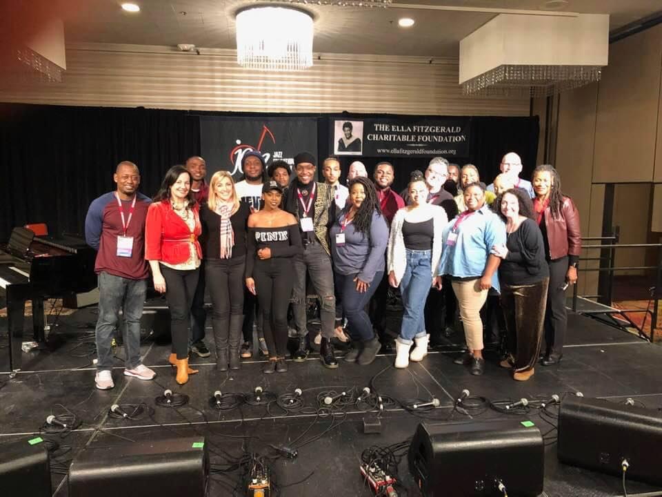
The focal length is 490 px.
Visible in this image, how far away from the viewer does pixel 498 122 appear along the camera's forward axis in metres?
7.21

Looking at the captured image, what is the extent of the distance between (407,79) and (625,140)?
2901mm

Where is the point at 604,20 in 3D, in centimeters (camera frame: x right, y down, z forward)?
(281, -234, 498)

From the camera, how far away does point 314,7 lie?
4625 mm

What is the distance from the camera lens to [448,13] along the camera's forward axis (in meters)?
4.95

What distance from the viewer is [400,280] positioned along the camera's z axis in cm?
348

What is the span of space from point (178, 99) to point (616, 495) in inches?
248

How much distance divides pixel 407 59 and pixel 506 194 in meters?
4.33

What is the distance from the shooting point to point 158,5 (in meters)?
4.76

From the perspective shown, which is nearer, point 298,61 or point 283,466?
point 283,466

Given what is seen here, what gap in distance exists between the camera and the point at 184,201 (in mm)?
3150

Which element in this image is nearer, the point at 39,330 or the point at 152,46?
the point at 39,330

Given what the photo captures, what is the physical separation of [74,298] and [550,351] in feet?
12.5

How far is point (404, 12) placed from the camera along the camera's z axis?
4.93m

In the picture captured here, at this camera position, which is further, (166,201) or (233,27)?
(233,27)

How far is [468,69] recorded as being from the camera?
18.2 ft

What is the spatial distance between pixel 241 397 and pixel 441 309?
73.2 inches

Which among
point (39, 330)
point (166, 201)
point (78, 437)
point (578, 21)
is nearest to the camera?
point (78, 437)

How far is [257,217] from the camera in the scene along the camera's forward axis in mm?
3285

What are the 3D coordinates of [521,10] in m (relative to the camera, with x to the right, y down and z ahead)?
(1.88, -2.34, 4.77)

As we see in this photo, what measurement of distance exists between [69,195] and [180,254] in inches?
163

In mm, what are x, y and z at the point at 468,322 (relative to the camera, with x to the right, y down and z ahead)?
(965, 515, 3404)

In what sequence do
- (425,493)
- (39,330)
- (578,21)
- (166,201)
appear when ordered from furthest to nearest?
(578,21), (39,330), (166,201), (425,493)
